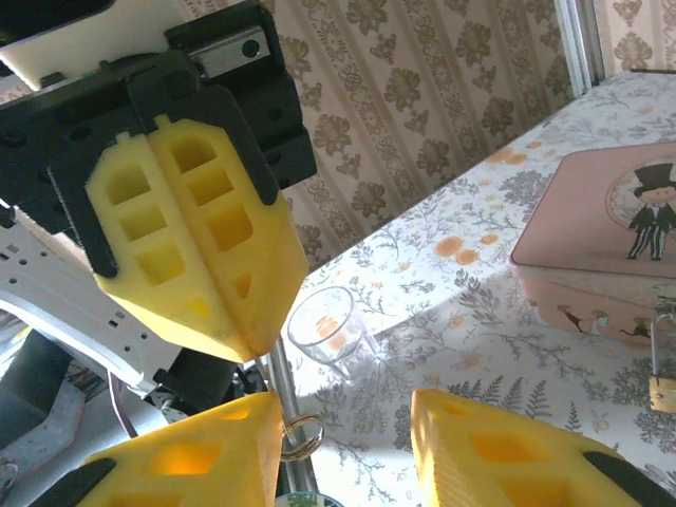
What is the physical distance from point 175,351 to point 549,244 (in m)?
0.36

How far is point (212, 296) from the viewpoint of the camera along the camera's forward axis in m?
0.10

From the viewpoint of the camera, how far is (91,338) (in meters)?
0.36

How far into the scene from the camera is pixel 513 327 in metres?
0.42

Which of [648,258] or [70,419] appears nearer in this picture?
[648,258]

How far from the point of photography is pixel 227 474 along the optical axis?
0.06 meters

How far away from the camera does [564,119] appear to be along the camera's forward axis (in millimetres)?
665

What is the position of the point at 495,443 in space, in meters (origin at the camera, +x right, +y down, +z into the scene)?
(0.027, 0.033, 0.071)

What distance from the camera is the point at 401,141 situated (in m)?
0.73

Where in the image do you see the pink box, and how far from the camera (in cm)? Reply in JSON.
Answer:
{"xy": [592, 248], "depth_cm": 33.8}

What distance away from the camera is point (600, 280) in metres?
0.32

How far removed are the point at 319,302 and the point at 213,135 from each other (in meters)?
0.46

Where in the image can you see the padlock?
(663, 393)

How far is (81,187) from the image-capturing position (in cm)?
10.6

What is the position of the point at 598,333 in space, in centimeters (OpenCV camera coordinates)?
(23.0, 7.2, 36.6)

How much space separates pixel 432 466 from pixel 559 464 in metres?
0.02

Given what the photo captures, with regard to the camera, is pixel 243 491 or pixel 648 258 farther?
pixel 648 258

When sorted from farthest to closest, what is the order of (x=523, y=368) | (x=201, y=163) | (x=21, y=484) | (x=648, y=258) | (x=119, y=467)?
(x=21, y=484) > (x=523, y=368) > (x=648, y=258) > (x=201, y=163) > (x=119, y=467)
